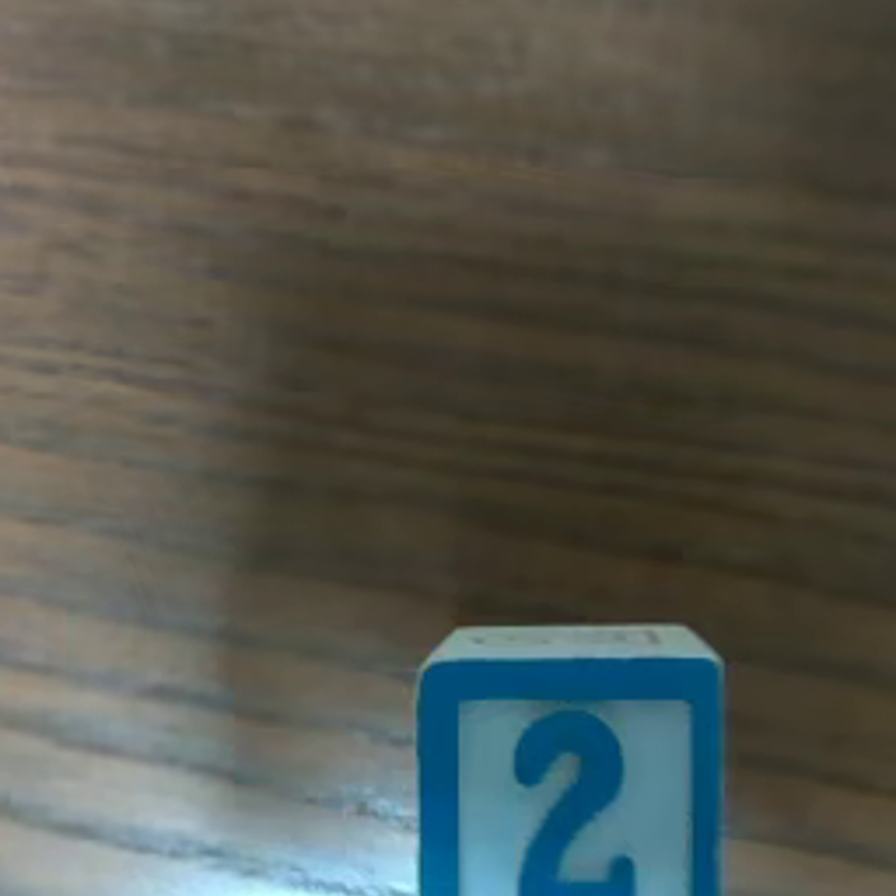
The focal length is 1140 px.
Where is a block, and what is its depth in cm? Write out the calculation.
Pixel: (572, 712)
Endpoints: (421, 789), (719, 789)
Size in the image = 719 − 421 = 298 px
Physical size ≈ 2.8 cm
Distance from the camera = focal length × physical size / size in the image = 1140 × 2.8 / 298 = 10.7 cm
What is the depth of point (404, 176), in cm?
14.0
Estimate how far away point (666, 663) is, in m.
0.106
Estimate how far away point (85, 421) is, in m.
0.144
